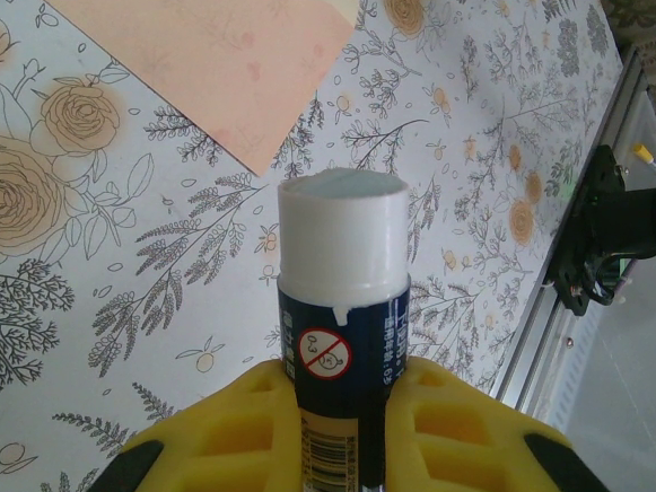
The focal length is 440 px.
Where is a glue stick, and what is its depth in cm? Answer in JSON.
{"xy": [344, 283], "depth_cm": 7.2}
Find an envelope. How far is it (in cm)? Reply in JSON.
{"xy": [234, 37], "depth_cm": 21.4}
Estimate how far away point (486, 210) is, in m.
0.347
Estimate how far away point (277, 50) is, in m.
0.229
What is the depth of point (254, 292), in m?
0.216
